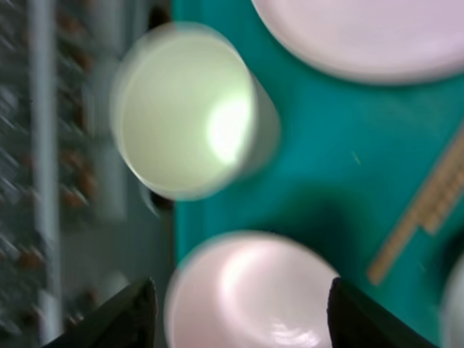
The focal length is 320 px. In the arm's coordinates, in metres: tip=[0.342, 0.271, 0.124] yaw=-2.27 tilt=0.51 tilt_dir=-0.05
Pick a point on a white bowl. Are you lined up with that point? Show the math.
White bowl: pixel (248, 292)
Spot straight below the gripper: (302, 222)
Gap right in the image ≈ -0.037 m
Gap up in the image ≈ -0.051 m
Image right, in the arm's axes = (cos(yaw), sin(yaw)) = (cos(-2.27), sin(-2.27)) = (-0.644, -0.765)
Image up, in the arm's axes = (-sin(yaw), cos(yaw)) = (0.765, -0.644)
Move = gap right * image right + gap up * image up = -0.037 * (-0.644, -0.765) + (-0.051) * (0.765, -0.644) = (-0.015, 0.061) m
New position = tip + move = (0.342, 0.271) + (-0.015, 0.061) = (0.327, 0.332) m
Distance to move = sqrt((-0.015)^2 + 0.061^2) = 0.063 m
Lined up (within 0.02 m)? 0.063 >= 0.02, so no
